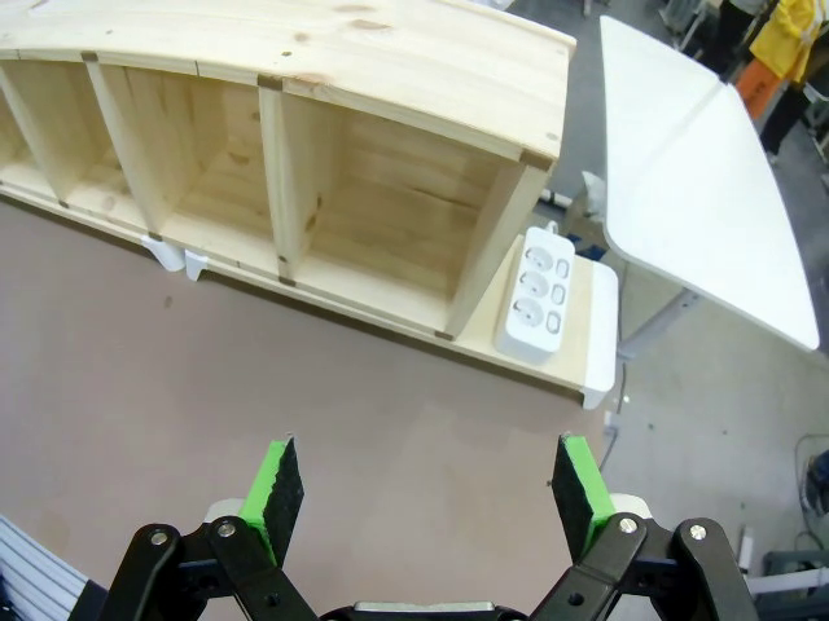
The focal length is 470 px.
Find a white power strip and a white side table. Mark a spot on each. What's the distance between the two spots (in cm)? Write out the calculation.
White power strip: at (535, 295), depth: about 54.1 cm
White side table: at (700, 194), depth: about 90.7 cm
Difference across the image: about 56.8 cm
Depth difference = 90.7 - 54.1 = 36.6 cm
Total distance = sqrt(difference across the image^2 + depth difference^2) = sqrt(56.8^2 + 36.6^2) = 67.6 cm
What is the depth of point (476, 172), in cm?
54.6
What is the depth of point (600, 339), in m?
0.576
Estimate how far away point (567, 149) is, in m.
2.315
